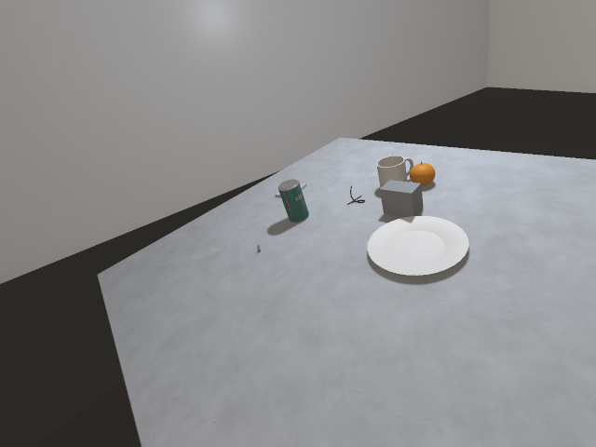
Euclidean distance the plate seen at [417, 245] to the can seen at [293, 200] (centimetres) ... 37
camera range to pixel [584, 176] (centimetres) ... 77
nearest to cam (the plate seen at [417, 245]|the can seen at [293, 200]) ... plate
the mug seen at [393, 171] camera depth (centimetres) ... 91
